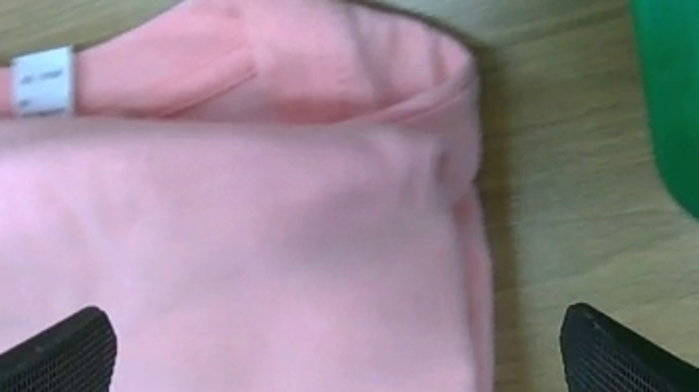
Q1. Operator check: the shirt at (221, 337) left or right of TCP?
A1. left

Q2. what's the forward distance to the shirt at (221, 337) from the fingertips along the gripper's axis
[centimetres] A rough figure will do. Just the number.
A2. 4

